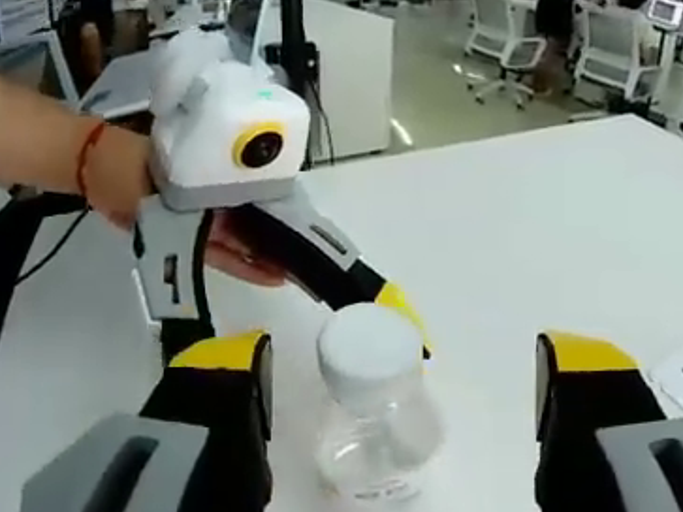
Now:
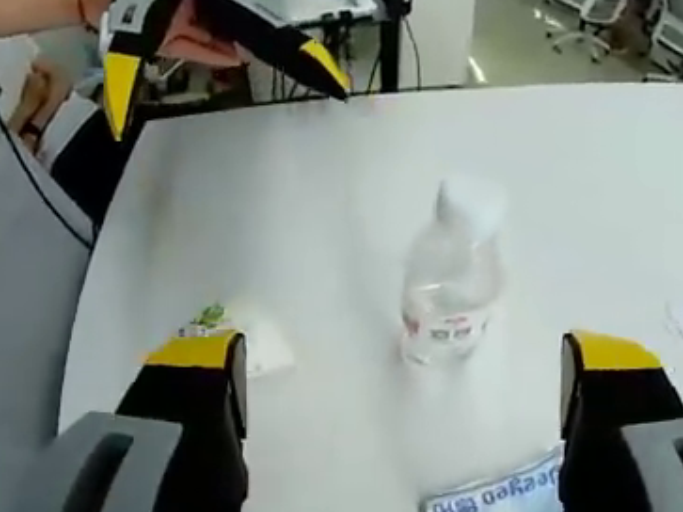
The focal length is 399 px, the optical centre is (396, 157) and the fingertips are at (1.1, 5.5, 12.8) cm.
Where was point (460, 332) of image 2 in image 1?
[393, 489]
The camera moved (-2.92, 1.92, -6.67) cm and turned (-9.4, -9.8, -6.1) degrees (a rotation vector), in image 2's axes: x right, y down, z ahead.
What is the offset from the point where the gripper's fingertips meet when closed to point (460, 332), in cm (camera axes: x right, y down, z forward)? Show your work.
Same point in image 1: (393, 489)
Lens distortion: too large to triangulate
Depth by eye: about 21.2 cm
Right of the camera: about 3.6 cm
Down from the camera: about 10.1 cm
Offset = (right, down, depth) - fingertips = (3.6, 10.1, 21.2) - (1.1, 5.5, 12.8) = (2.5, 4.6, 8.4) cm
Between the fingers? no
